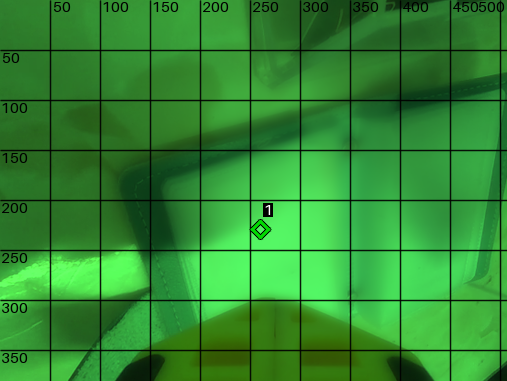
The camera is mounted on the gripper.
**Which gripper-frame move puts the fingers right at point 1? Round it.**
left by 0 cm, up by 1 cm, forward by 3 cm

